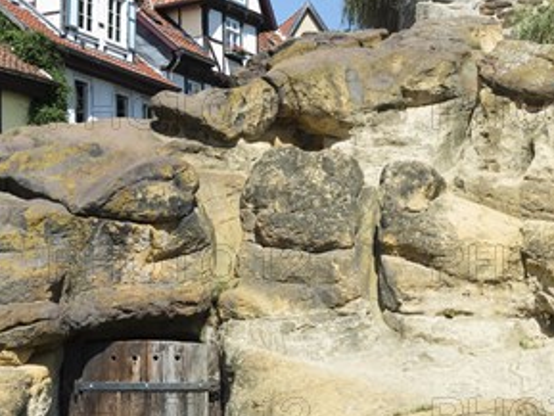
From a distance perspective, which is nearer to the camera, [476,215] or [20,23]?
[476,215]

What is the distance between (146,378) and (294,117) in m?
3.25

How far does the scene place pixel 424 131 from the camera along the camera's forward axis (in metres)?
14.7

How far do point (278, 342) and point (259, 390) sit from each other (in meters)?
0.86

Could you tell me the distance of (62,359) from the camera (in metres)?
13.9

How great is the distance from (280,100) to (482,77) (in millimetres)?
2108

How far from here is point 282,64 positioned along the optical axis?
15.6 meters

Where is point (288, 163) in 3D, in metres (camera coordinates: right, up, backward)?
(0.11, 0.43, -14.20)

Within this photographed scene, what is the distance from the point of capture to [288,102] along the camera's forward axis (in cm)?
1511

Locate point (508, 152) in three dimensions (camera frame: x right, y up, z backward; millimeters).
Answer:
(2329, 560, -14554)

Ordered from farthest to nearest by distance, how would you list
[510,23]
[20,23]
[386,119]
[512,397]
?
[20,23]
[510,23]
[386,119]
[512,397]

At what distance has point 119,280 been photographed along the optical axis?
1365cm

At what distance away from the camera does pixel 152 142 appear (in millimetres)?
15337

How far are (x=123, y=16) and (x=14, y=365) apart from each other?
2298cm

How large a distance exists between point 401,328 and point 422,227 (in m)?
0.97

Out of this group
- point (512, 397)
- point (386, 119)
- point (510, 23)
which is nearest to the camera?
point (512, 397)

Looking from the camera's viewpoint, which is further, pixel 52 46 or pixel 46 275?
pixel 52 46

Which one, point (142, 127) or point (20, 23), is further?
point (20, 23)

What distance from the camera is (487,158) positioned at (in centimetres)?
1464

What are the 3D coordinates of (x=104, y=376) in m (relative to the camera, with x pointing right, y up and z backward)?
(-1.66, -1.62, -13.89)

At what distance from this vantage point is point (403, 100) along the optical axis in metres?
14.8

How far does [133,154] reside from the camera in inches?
575

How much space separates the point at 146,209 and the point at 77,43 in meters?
20.4
